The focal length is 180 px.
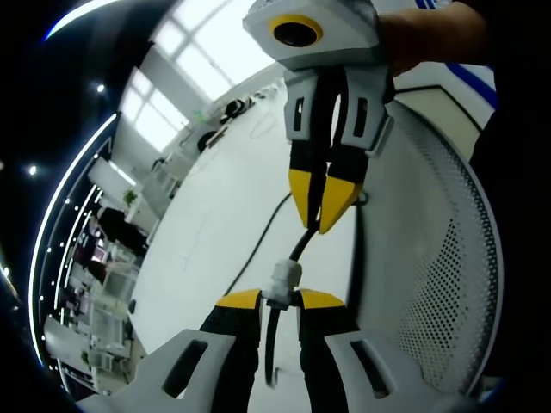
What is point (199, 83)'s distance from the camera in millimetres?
2097

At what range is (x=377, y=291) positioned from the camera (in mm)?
244

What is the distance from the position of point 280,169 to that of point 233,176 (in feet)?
0.825

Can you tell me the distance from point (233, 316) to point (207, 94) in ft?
9.943

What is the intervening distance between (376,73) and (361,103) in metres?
0.024

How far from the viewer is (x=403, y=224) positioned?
0.901 feet

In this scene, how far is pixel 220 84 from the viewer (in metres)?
2.108

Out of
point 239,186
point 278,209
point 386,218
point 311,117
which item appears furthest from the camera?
point 239,186

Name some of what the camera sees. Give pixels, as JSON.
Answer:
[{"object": "white cable gland", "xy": [284, 277]}]

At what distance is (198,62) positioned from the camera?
180.3 cm

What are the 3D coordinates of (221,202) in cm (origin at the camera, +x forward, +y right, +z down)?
(68.0, -22.0, -1.8)

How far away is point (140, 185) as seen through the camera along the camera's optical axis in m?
4.298

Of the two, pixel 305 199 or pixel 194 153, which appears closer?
pixel 305 199

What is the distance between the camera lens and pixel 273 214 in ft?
1.584

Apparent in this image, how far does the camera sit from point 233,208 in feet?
2.002

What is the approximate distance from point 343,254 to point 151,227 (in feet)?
10.831

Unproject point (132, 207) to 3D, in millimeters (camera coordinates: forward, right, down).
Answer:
(2710, -2863, 10)

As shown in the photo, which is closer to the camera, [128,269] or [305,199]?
[305,199]
